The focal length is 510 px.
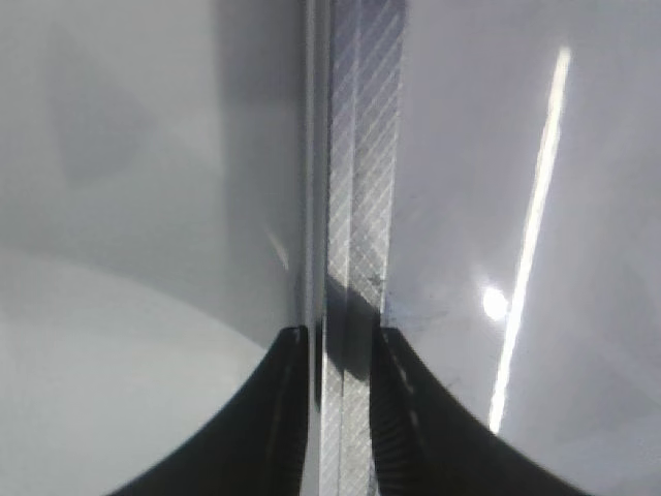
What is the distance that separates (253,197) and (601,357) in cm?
11.9

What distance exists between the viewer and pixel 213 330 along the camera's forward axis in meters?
0.118

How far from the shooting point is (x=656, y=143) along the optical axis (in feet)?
0.423

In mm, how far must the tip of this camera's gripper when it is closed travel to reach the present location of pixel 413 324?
20

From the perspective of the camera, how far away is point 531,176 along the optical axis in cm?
11.9

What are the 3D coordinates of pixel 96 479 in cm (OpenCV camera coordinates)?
(-5.7, 6.0, 12.4)

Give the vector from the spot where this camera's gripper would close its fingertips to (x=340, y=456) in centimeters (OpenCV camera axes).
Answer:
(0.0, 2.7, 1.4)

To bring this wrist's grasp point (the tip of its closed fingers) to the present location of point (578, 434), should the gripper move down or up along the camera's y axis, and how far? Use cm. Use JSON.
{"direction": "down", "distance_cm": 3.5}

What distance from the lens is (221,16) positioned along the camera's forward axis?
91 millimetres

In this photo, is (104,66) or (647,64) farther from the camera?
(647,64)

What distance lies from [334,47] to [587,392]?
5.30 inches

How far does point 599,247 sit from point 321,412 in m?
0.085

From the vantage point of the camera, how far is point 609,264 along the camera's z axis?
14.1cm

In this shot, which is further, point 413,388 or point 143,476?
point 413,388

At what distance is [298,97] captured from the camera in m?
0.102

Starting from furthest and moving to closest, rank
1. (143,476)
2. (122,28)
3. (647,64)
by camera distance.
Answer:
1. (647,64)
2. (122,28)
3. (143,476)

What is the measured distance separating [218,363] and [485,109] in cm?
8.4

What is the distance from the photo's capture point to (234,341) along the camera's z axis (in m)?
0.121

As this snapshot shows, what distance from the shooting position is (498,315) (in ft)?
0.438

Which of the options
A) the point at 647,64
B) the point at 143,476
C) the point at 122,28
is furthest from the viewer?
the point at 647,64

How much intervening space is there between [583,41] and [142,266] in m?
0.104

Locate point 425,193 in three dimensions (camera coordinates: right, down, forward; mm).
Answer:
(21, -8, 111)

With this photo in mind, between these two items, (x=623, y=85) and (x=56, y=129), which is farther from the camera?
(x=623, y=85)

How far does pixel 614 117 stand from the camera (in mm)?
121

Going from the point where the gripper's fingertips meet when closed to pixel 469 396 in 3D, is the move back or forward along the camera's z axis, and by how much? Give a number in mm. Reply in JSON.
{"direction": "forward", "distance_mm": 23}

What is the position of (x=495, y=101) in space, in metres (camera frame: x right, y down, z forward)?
(0.035, -0.027, 0.108)
